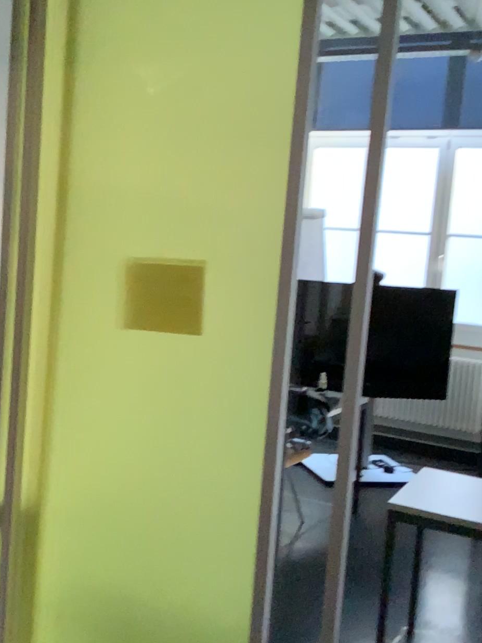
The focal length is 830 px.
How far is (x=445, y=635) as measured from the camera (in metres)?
3.71

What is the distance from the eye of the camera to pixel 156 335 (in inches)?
98.4

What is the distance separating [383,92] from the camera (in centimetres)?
220

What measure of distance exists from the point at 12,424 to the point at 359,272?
4.18 feet

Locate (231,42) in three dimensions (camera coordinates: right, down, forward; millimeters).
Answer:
(-28, -794, 2342)

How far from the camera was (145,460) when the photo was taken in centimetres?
254

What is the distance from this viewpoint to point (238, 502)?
2402mm

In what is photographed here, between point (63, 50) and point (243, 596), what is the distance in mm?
1762

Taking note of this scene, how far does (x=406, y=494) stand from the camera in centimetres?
327

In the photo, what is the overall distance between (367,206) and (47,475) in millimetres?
1371

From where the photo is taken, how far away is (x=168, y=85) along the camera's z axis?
8.01 feet

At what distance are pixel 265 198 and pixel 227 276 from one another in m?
0.25

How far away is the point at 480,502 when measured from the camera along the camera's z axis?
325cm

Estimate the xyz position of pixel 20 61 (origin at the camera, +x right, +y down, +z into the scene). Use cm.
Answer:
(-71, -83, 261)

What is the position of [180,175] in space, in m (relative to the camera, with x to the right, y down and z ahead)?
(-0.18, -0.43, 2.44)

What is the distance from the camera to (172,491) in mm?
2503

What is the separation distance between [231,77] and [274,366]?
83 cm
